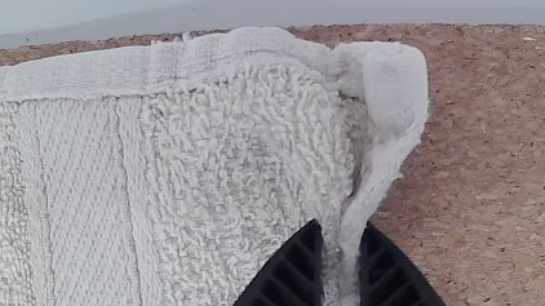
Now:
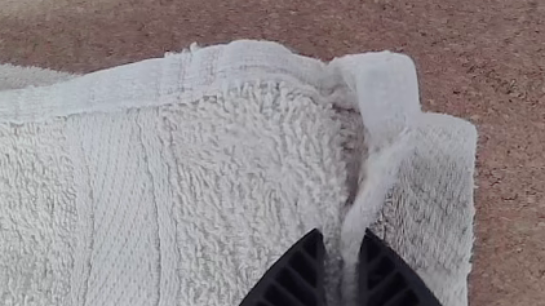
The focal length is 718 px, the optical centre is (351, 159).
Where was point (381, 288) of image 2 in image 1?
moved
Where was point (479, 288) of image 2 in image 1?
out of view
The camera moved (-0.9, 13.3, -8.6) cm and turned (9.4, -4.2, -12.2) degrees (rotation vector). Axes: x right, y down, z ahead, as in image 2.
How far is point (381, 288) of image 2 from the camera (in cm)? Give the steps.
In image 1: it moved, so can't triangulate
Depth by eye ≈ 12.8 cm
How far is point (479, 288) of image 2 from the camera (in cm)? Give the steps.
In image 1: out of view, so can't triangulate
Depth by eye ≈ 17.6 cm
